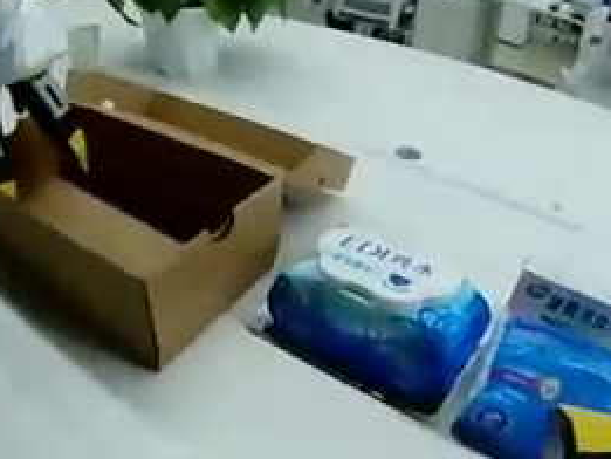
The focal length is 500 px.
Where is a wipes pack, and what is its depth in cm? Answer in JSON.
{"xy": [380, 314], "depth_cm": 30.8}
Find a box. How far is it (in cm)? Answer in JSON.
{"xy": [150, 247], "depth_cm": 44.3}
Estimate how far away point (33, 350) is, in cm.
32.9
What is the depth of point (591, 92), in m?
1.689
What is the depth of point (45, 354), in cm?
32.7
